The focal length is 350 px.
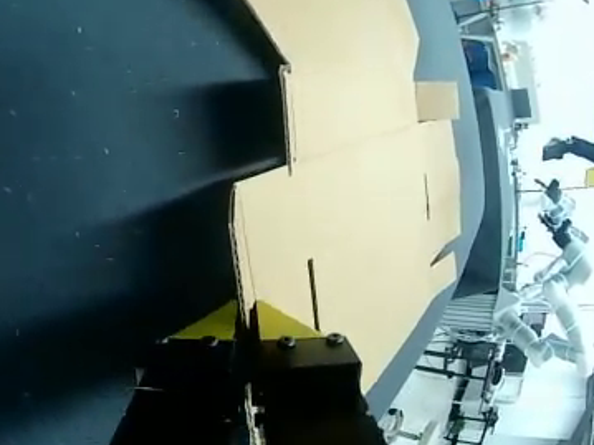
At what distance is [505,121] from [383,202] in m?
1.60

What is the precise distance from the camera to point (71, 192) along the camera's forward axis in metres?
0.08

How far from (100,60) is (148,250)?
0.06 metres

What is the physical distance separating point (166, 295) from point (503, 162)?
139.5 cm

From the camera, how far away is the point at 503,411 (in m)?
3.85

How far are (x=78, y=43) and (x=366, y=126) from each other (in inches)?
6.44

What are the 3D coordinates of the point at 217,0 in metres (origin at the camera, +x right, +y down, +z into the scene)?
(-0.031, -0.093, 0.122)

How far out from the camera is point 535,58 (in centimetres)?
314.2

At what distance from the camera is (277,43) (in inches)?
5.52

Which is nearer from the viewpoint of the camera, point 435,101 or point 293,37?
point 293,37

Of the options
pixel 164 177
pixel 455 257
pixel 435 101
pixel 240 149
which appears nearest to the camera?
pixel 164 177

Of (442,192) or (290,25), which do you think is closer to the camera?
(290,25)

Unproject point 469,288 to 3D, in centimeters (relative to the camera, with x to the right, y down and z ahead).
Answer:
(67.7, 27.1, 123.6)

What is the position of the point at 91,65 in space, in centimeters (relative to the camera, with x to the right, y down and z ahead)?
(-6.2, -4.7, 8.5)

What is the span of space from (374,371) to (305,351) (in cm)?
17.0

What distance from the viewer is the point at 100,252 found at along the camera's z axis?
9.2 cm

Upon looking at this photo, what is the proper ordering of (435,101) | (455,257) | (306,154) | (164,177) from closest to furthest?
1. (164,177)
2. (306,154)
3. (435,101)
4. (455,257)

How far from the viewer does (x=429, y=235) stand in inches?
11.78

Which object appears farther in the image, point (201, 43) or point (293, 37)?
point (293, 37)

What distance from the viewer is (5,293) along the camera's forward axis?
0.07m

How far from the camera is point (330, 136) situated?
0.565 ft

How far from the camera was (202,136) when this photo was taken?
12.0cm

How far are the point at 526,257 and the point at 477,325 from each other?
8.232 feet
